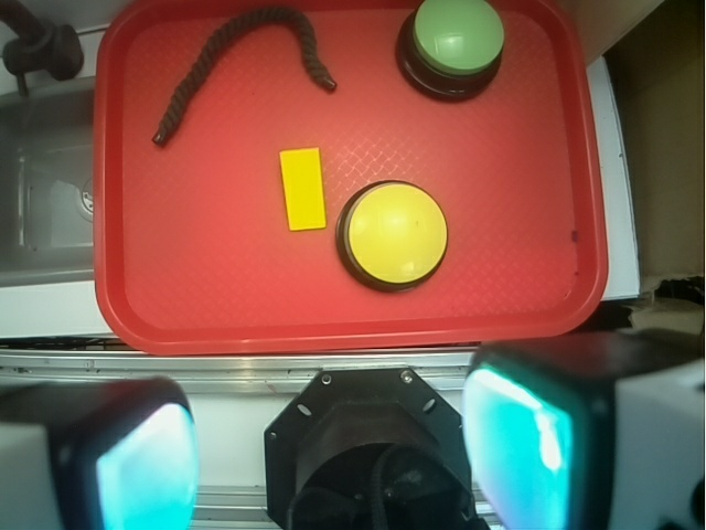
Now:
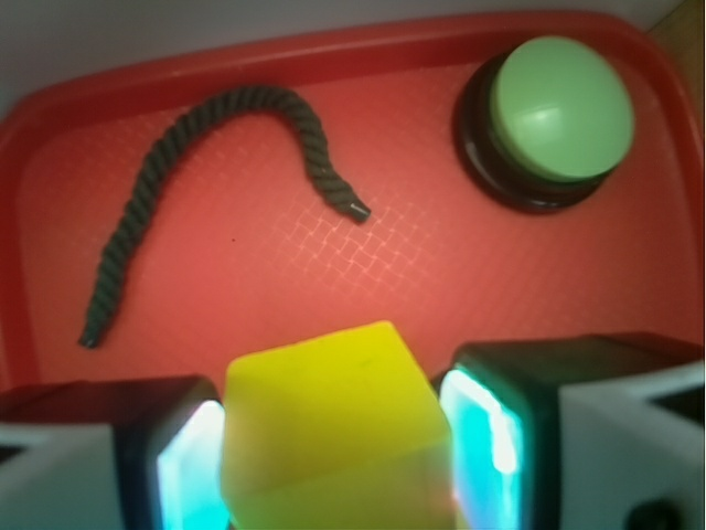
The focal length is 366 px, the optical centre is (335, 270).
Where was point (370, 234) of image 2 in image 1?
[335, 99]
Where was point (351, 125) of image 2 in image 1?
[333, 36]
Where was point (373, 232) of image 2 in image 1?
[338, 98]
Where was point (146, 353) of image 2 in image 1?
[191, 153]
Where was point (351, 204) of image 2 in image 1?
[324, 78]
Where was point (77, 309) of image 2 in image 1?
[154, 124]
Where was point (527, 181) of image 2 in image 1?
[431, 72]
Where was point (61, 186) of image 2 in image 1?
[154, 53]
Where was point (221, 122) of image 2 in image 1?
[255, 26]
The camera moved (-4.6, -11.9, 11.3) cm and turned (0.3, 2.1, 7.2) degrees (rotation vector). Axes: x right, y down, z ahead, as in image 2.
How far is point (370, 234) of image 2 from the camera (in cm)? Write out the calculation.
In image 1: (335, 99)
Lens distortion: small
Corrected for the turn = (335, 99) rotated by (-0.3, -2.1, -7.2) degrees = (300, 103)
Parallax in y = 103 - 234 = -131 px
Pixels from centre = 103 - 270 = -167 px
Depth = (focal length · move down - pixels from centre · move ahead) / parallax = (366 · (-11.9) - (-167) · 11.3) / (-131) = (-4355.4 - (-1887.1)) / (-131) = -2468.3 / (-131) = 18.8 cm
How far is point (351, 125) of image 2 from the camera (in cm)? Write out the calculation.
In image 1: (333, 36)
Lens distortion: too large to triangulate
Estimated depth ≈ 18.7 cm
